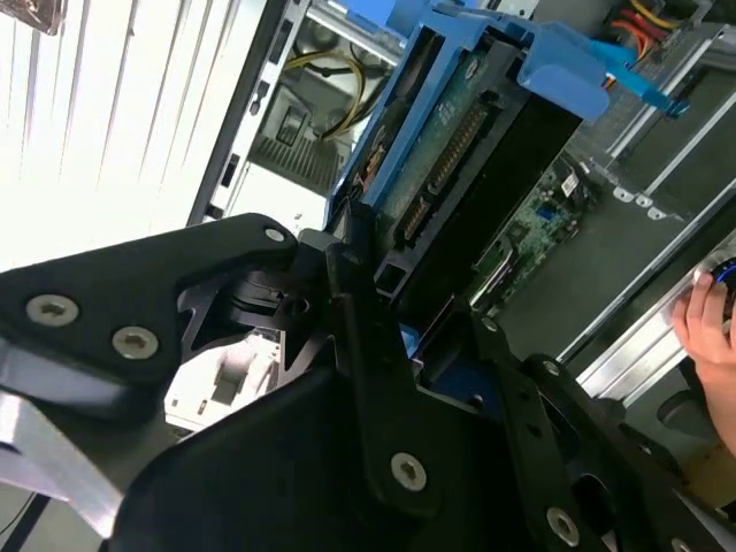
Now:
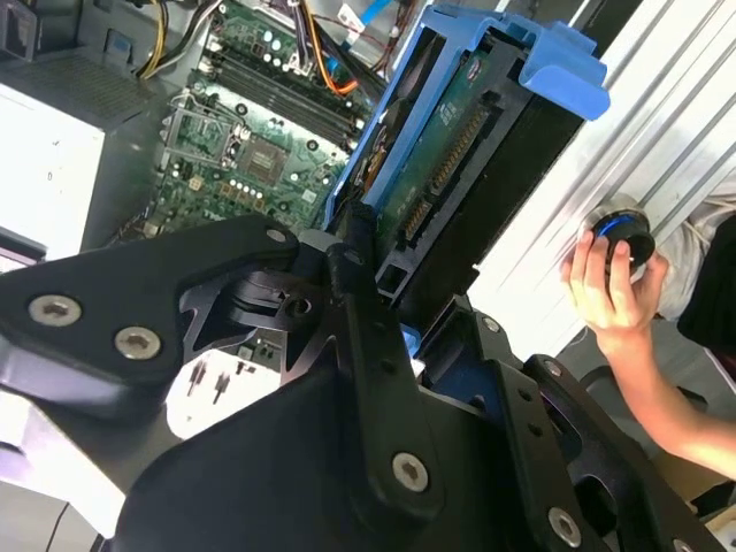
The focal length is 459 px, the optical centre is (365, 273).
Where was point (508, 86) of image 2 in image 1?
moved
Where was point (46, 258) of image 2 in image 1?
hidden
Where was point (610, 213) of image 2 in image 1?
[727, 259]
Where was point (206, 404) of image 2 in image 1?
hidden
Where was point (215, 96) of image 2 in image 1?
hidden
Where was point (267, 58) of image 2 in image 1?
hidden
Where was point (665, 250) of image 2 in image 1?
out of view
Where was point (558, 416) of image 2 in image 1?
on the gripper
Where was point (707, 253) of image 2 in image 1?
out of view
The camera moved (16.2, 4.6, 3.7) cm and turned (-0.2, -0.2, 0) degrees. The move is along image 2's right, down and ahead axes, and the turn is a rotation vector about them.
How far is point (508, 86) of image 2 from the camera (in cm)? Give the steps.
Match in image 1: it moved, so can't triangulate
Estimated depth: about 10.3 cm
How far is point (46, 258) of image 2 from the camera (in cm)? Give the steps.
Match in image 1: hidden, so can't triangulate
Estimated depth: about 36.1 cm
